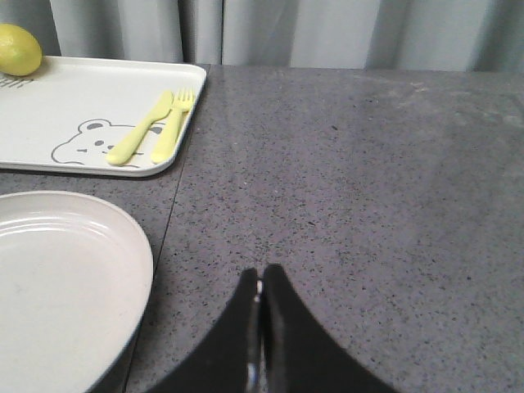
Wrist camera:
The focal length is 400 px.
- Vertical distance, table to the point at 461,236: 0.0 inches
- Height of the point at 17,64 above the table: 1.2 inches
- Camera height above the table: 9.4 inches
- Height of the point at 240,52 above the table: 0.6 inches
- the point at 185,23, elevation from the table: 2.0 inches
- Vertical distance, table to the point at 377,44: 1.3 inches
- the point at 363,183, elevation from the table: 0.0 inches
